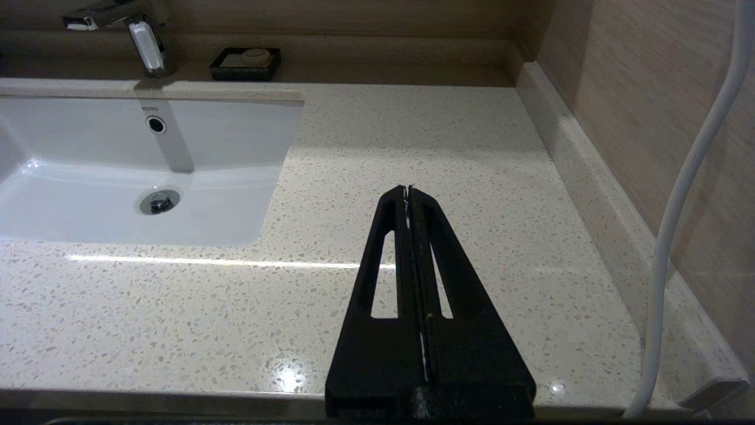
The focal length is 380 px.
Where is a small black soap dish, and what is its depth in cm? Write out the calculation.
Pixel: (242, 64)
Opposite edges: (211, 64), (279, 64)
Size in the image = 279 - 211 = 68 px
True size ≈ 9.9 cm
Distance from the camera = focal length · true size / size in the image = 380 · 9.9 / 68 = 55.3 cm
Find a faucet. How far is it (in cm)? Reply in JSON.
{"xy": [145, 37], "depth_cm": 52.1}
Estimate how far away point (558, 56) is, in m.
0.413
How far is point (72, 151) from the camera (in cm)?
60.3
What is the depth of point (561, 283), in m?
0.285
